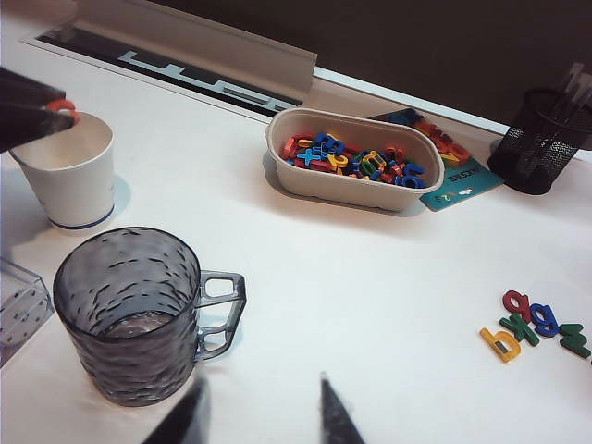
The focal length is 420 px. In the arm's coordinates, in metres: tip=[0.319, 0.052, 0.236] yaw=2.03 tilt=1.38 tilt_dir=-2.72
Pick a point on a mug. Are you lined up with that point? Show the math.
Mug: at (129, 310)
Spot straight below the gripper: below the image
Offset right in the image ≈ -0.090 m
Offset up in the image ≈ 0.136 m
Image right, in the arm's axes = (cos(yaw), sin(yaw)) = (cos(2.03), sin(2.03)) = (-0.443, 0.896)
Image up, in the arm's axes = (-sin(yaw), cos(yaw)) = (-0.896, -0.443)
Move = offset right · image right + offset up · image up = -0.090 · (-0.443, 0.896) + 0.136 · (-0.896, -0.443) = (-0.082, -0.141) m
Target = tip + move = (0.319, 0.052) + (-0.082, -0.141) = (0.237, -0.089) m
Distance to move = √((-0.082)² + (-0.141)²) = 0.163 m
Lined up (within 0.02 m)? 0.163 ≥ 0.02, so no
